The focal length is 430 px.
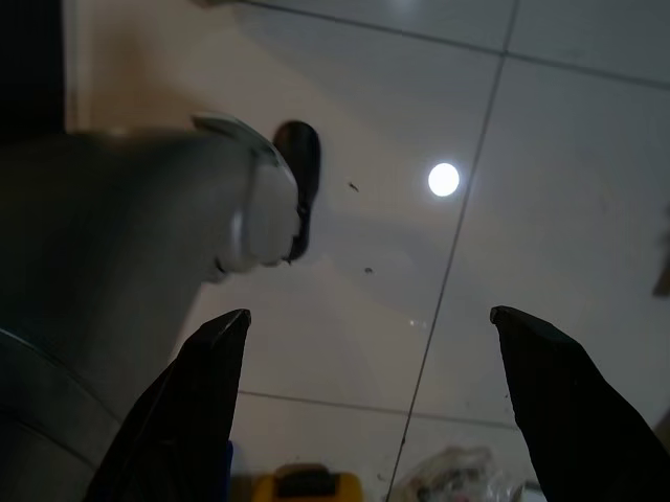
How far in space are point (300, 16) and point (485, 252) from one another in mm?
392

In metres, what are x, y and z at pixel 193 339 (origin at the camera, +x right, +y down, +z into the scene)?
(-0.030, 0.020, 0.090)

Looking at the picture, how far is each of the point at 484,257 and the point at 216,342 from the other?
559mm

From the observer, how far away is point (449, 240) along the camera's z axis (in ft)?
1.937

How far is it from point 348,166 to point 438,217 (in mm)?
141

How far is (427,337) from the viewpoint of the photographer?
0.633 meters

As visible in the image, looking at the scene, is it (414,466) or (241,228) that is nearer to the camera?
(241,228)

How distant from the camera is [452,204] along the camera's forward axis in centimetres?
57.6

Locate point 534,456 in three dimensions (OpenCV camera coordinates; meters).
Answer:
(0.043, 0.045, 0.091)

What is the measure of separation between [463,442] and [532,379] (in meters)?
0.675

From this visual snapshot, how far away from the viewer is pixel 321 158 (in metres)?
0.558

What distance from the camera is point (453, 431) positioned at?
67.9 centimetres

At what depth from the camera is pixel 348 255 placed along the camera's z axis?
0.596m

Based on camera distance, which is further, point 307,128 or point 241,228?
point 307,128

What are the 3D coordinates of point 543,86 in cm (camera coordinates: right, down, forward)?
(26.6, -20.5, 53.8)

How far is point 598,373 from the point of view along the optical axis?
0.081 metres

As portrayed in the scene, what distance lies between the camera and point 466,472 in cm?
69.1

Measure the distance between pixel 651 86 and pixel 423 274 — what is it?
14.59 inches

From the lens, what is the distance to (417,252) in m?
0.596

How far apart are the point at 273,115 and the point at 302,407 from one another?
0.437 meters

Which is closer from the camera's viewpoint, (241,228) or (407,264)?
(241,228)
